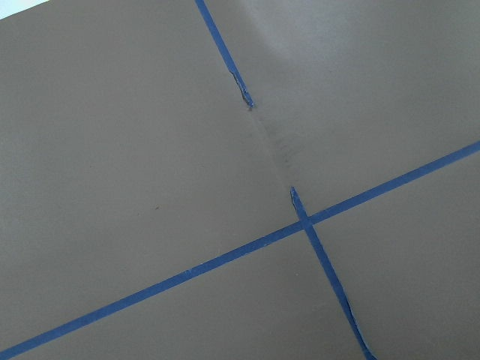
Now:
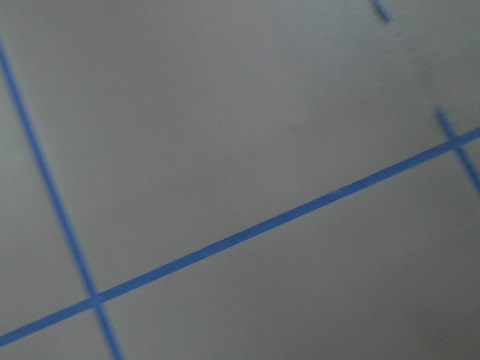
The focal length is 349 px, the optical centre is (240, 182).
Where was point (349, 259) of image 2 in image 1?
[199, 338]
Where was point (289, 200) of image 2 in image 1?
[145, 278]
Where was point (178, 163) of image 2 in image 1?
[44, 240]
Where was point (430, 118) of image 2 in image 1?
[285, 199]
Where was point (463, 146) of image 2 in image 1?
[313, 226]
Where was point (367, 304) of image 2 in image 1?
out of view
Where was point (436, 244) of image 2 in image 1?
[284, 324]
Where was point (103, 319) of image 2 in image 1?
out of view
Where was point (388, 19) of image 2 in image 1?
[253, 105]
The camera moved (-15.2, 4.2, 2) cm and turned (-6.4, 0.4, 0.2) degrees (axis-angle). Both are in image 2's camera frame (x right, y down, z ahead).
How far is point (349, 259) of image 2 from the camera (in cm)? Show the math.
Same point in image 1: (199, 338)
Lens distortion: small
Without the rotation = (199, 338) rotated by (6.4, -0.4, -0.2) degrees = (199, 294)
Disparity in x = 199 - 349 = -150 px
Pixels from centre = 199 - 240 = -41 px
Depth = (focal length * move right - pixels from centre * move ahead) / disparity = (349 * (-15.2) - (-41) * 2) / (-150) = (-5304.8 - (-82)) / (-150) = -5222.8 / (-150) = 34.8 cm
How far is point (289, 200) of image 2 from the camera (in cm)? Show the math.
Same point in image 1: (145, 278)
Lens distortion: small
Without the rotation = (145, 278) rotated by (6.4, -0.4, -0.2) degrees = (145, 238)
Disparity in x = 145 - 289 = -144 px
Pixels from centre = 145 - 240 = -95 px
Depth = (focal length * move right - pixels from centre * move ahead) / disparity = (349 * (-15.2) - (-95) * 2) / (-144) = (-5304.8 - (-190)) / (-144) = -5114.8 / (-144) = 35.5 cm
